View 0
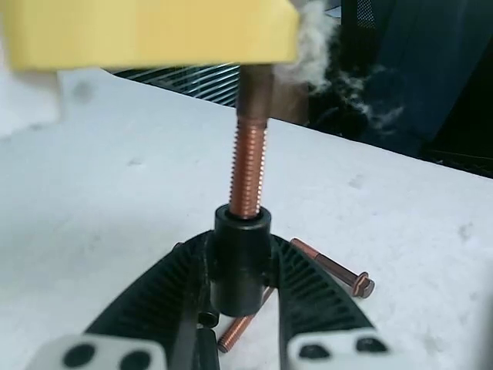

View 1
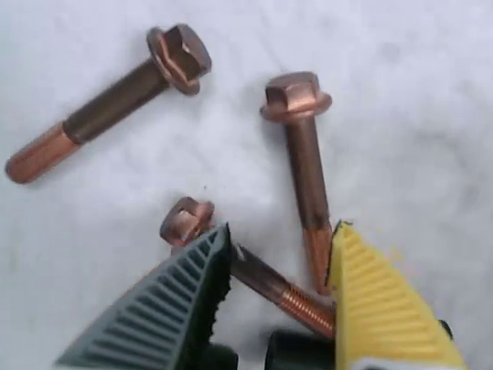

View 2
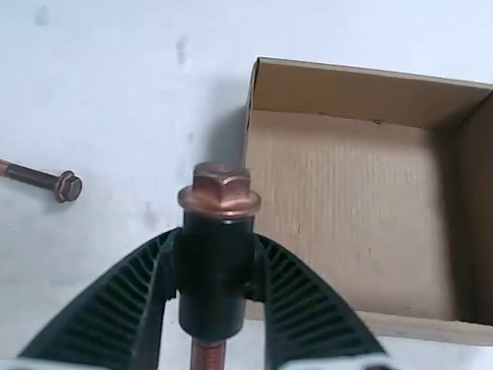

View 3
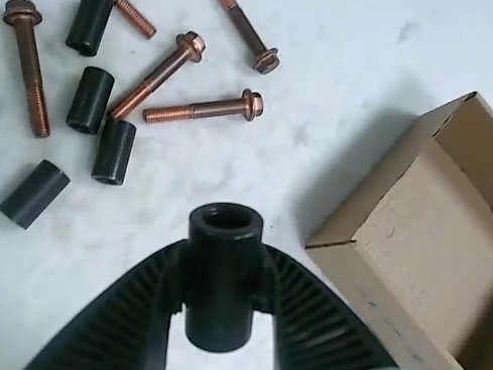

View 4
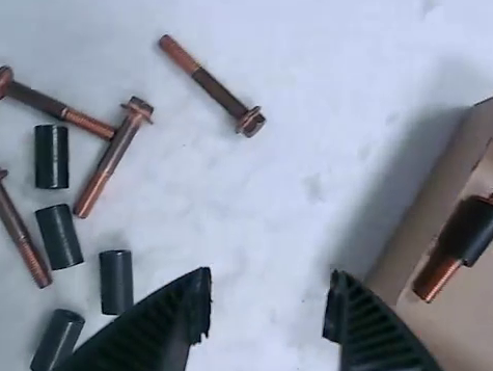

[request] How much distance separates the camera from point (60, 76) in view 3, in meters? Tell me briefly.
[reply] Point (60, 76) in view 3 sits about 0.253 m away.
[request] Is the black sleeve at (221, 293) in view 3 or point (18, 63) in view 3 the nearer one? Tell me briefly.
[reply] Should be the black sleeve at (221, 293) in view 3.
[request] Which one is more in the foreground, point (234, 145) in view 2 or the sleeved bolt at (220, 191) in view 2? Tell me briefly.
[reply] Should be the sleeved bolt at (220, 191) in view 2.
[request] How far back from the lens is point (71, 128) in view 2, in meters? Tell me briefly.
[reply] I'd say 0.288 m.
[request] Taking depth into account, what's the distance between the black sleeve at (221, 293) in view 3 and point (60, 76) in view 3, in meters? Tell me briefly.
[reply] Approximately 0.187 m.
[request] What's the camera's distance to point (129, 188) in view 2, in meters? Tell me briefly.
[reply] I'd say 0.274 m.
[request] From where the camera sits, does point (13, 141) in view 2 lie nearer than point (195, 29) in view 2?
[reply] Yes.
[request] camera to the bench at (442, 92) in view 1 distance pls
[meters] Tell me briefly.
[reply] The bench at (442, 92) in view 1 sits about 0.122 m away.
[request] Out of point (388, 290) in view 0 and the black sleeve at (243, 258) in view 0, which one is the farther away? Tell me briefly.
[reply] Point (388, 290) in view 0, I'd say.
